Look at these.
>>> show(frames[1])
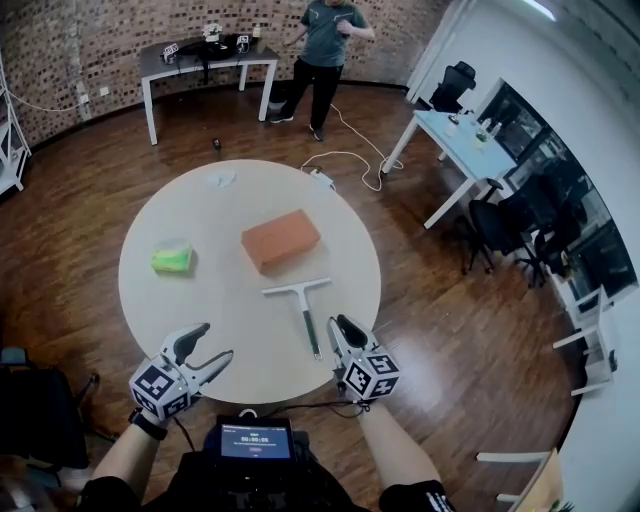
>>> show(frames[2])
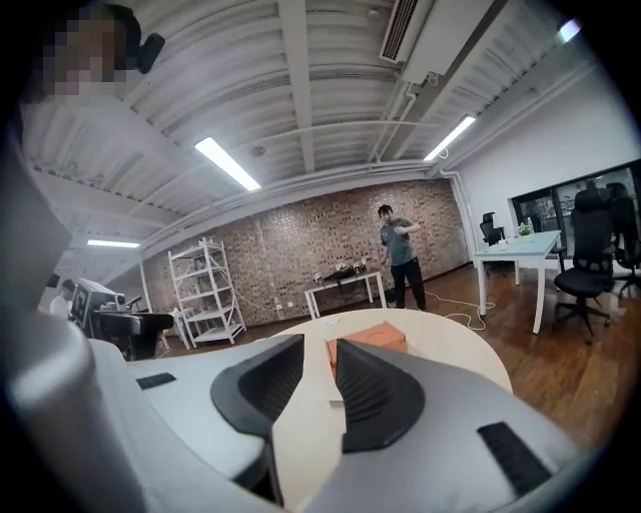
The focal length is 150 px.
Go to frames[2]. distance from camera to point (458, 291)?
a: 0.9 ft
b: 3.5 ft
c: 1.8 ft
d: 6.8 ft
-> d: 6.8 ft
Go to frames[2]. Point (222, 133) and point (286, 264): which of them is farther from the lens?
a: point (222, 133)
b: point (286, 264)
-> b: point (286, 264)
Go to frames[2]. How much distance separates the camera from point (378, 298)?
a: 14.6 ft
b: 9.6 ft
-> b: 9.6 ft
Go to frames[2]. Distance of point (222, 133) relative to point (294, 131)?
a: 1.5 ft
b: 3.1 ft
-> b: 3.1 ft
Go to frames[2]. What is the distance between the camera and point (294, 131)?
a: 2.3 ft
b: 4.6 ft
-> b: 4.6 ft
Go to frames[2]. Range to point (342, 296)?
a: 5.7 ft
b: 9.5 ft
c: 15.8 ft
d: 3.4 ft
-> b: 9.5 ft
